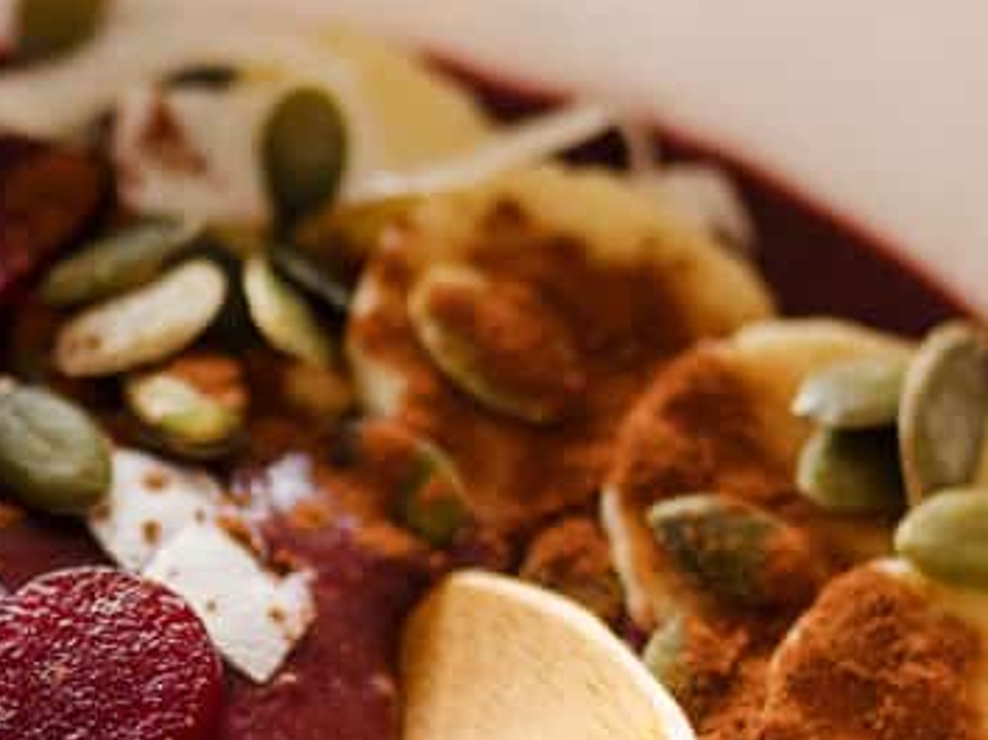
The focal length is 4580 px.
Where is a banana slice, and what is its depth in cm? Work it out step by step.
Pixel: (537, 325)
Edge pixels: (369, 409), (710, 238)
Size in pixels = sqrt((710 - 369)**2 + (409 - 238)**2) = 381 px
Real size ~ 2.9 cm
Depth = focal length * real size / size in pixels = 4580 * 2.9 / 381 = 34.9 cm
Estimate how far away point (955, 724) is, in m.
0.324
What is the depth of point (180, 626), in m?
0.317
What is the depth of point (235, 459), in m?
0.336
